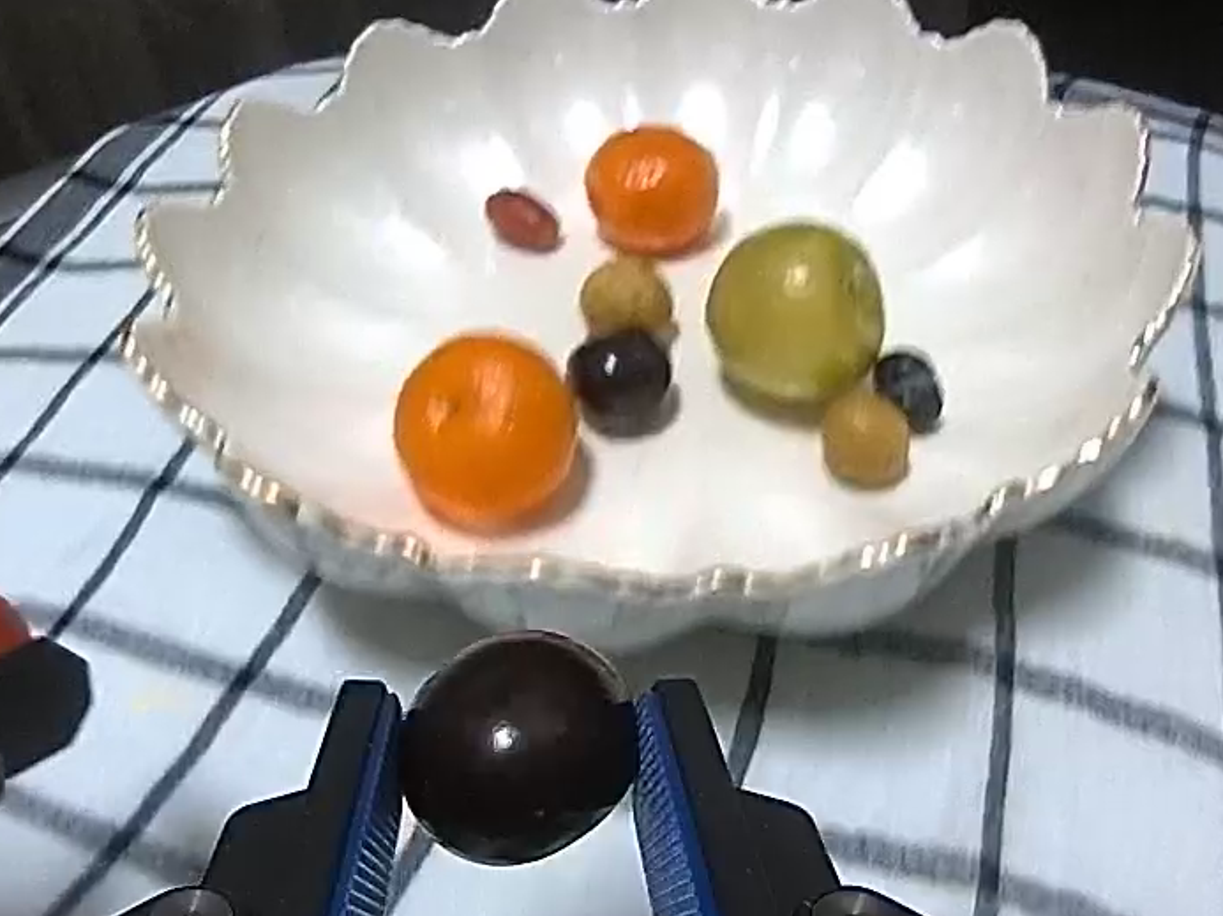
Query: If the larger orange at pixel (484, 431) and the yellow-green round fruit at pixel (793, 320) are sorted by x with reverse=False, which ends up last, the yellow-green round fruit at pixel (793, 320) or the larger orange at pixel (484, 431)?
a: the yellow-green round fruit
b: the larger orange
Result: a
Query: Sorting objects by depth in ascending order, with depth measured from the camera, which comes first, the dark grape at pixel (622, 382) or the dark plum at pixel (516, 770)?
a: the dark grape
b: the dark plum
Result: b
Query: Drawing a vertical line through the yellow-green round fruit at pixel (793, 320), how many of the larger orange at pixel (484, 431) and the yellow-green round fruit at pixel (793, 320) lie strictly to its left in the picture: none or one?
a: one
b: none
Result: a
